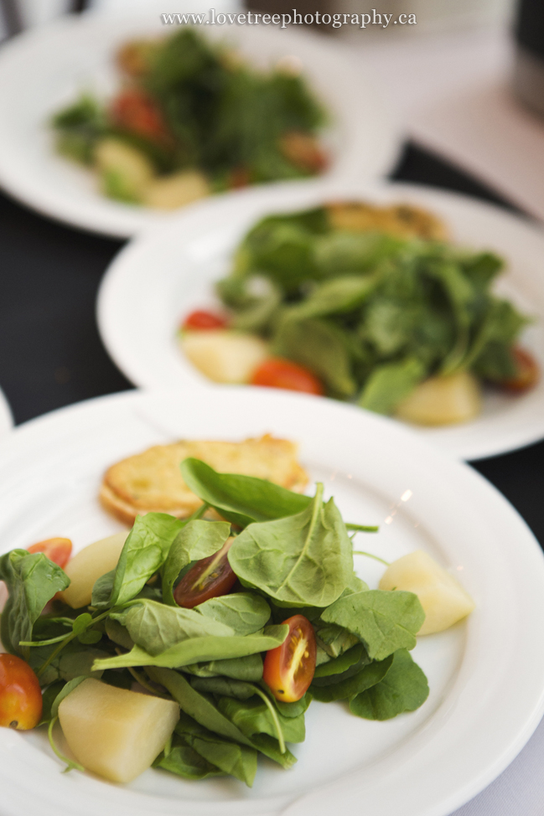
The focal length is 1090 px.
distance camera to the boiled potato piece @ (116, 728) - 0.344 metres
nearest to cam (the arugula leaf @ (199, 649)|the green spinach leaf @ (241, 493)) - The arugula leaf
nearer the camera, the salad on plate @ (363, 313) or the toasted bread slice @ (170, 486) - The toasted bread slice
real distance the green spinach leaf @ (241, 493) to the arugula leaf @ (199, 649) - 0.078 metres
